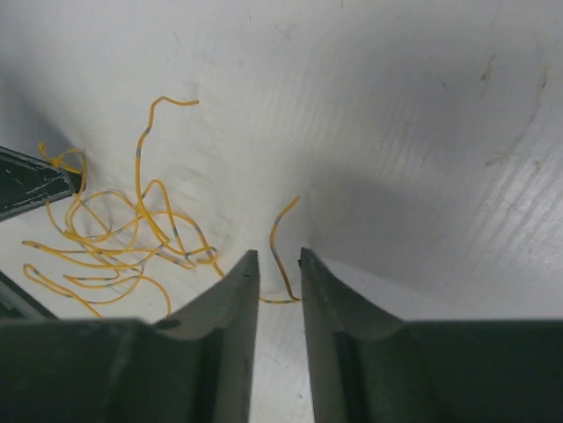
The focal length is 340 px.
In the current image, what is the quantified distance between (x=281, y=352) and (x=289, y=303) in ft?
0.090

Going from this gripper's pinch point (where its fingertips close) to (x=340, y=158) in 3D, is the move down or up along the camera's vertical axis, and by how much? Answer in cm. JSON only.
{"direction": "up", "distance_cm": 4.1}

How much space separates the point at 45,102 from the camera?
216 millimetres

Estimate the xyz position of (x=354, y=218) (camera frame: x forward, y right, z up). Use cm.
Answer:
(14.3, 3.0, -0.1)

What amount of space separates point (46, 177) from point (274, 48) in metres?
0.140

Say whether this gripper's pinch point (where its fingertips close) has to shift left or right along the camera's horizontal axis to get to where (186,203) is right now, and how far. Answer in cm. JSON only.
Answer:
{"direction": "left", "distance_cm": 4.9}

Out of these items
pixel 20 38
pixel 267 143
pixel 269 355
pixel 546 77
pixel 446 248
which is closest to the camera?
pixel 546 77

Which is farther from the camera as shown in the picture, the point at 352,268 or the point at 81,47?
the point at 81,47

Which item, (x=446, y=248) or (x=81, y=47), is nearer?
(x=446, y=248)

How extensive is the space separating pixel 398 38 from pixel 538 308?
0.109 metres

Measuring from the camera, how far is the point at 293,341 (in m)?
0.167

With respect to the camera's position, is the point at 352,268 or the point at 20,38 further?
the point at 20,38

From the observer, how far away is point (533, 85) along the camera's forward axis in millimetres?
110

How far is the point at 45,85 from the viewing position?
0.213 meters

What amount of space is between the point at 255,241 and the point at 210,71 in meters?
0.083

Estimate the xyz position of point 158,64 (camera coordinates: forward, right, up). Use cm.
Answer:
(17.3, -6.3, 7.7)

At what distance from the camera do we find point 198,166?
0.173 m

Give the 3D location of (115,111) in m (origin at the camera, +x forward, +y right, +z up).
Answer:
(0.191, -0.093, 0.059)

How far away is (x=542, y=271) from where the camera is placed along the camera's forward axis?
4.64 inches

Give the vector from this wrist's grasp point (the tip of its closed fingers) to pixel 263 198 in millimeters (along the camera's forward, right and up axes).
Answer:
(11, -7, 26)

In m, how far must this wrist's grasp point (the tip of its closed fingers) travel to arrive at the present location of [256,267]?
0.025

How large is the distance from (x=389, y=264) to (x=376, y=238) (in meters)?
0.012

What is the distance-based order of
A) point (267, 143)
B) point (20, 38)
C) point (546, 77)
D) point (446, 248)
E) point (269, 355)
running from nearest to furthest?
1. point (546, 77)
2. point (446, 248)
3. point (267, 143)
4. point (269, 355)
5. point (20, 38)

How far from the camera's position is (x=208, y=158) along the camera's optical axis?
0.557 ft

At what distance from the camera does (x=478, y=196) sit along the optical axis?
0.123m

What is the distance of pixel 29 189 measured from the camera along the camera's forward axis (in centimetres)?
18.1

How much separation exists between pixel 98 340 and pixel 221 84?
0.147 m
